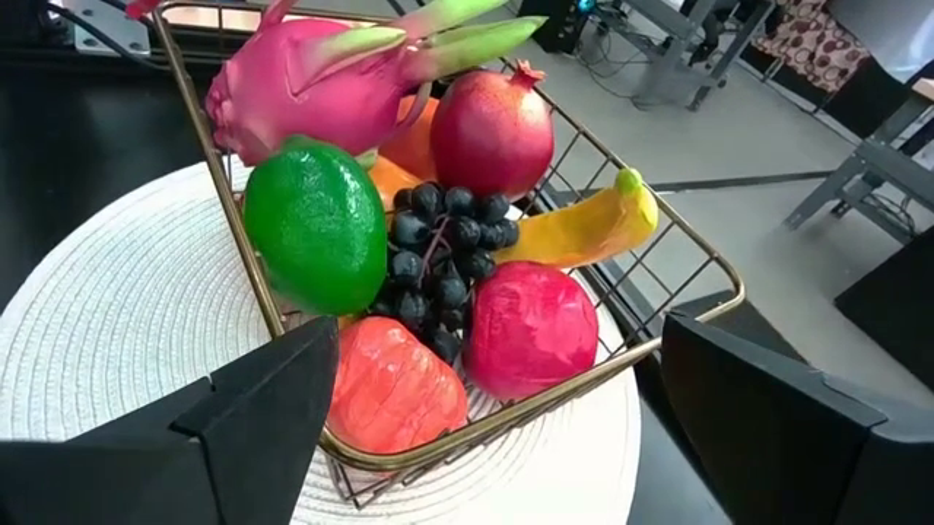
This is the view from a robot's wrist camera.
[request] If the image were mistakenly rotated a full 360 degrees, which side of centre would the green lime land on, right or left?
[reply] Left
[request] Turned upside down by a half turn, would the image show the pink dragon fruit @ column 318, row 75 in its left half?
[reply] No
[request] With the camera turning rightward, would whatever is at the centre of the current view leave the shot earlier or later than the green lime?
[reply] Later
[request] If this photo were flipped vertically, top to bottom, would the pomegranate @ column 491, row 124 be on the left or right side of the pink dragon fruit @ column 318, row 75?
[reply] Right
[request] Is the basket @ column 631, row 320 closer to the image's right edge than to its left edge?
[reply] Yes
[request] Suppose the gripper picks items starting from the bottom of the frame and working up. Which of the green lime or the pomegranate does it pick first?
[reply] The green lime
